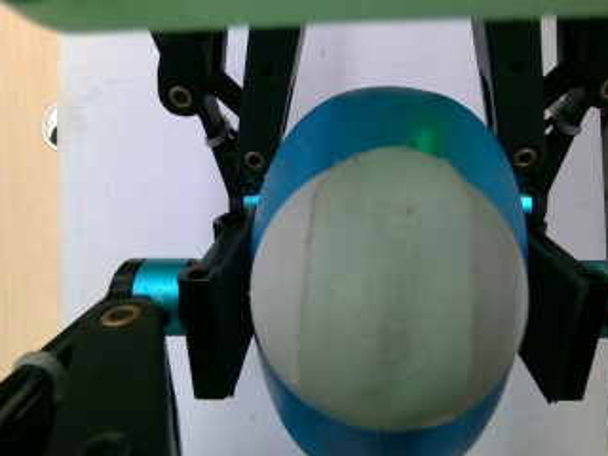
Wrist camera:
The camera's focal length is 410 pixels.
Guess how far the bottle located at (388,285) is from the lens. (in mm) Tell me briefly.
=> 61 millimetres, roughly.
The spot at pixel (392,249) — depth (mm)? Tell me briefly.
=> That's 61 millimetres.
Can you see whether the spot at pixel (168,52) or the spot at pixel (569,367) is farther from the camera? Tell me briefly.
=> The spot at pixel (168,52) is further away.
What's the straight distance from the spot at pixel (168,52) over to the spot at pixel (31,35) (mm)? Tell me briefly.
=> My estimate is 462 millimetres.
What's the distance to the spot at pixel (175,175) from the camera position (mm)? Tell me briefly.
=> Roughly 399 millimetres from the viewpoint.
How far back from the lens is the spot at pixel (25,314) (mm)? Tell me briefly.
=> It's 446 millimetres away.
